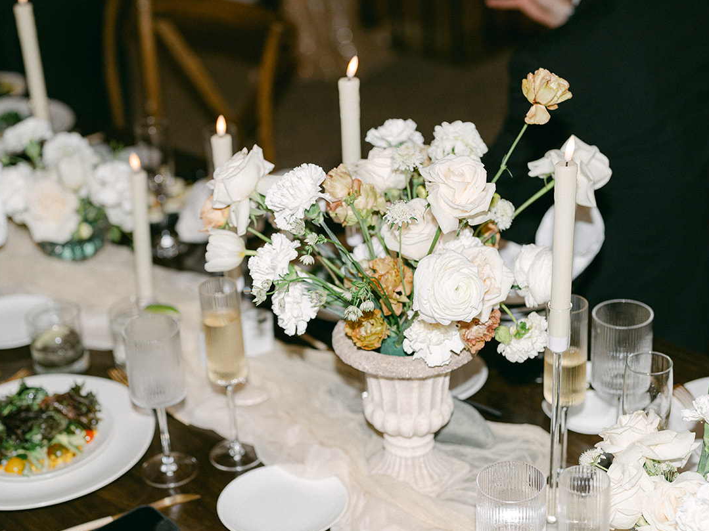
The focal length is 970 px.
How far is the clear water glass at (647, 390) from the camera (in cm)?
133.4
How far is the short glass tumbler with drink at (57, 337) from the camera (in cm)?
179.7
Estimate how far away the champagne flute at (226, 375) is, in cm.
149.5
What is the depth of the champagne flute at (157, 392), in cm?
148.3
